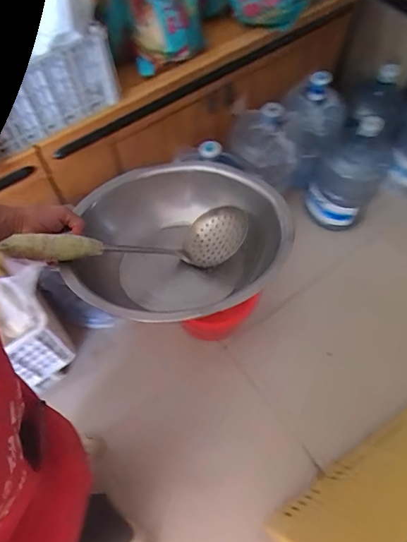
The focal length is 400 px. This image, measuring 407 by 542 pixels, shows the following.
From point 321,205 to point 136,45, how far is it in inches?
34.18

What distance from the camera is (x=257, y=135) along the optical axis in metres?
1.354

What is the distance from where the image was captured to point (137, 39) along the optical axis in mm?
1065

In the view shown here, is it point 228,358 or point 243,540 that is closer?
point 243,540

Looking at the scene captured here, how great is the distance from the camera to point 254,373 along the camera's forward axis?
140.8 centimetres

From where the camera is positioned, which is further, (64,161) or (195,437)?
(195,437)

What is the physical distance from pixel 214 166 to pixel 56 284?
0.723 meters

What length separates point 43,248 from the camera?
0.499m

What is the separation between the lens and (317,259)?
1617 millimetres

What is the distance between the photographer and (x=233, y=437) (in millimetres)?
1335

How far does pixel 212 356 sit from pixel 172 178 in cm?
89.2

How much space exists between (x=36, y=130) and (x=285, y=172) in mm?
783

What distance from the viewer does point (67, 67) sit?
3.034ft

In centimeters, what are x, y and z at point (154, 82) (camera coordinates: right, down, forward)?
(-13.4, -52.1, 110.7)

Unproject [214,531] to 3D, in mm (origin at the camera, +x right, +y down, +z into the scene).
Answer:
(32, 775, 1205)

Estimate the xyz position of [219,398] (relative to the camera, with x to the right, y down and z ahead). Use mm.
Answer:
(56, 437, 1384)

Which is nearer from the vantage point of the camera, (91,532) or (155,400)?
(91,532)

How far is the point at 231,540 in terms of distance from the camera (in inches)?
46.43

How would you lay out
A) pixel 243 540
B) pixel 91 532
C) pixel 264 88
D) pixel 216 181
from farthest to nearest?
pixel 264 88, pixel 243 540, pixel 91 532, pixel 216 181

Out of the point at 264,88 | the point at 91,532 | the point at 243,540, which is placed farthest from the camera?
the point at 264,88

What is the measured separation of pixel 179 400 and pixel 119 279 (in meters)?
0.917

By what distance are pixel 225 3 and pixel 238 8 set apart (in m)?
0.042

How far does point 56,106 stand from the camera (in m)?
0.977
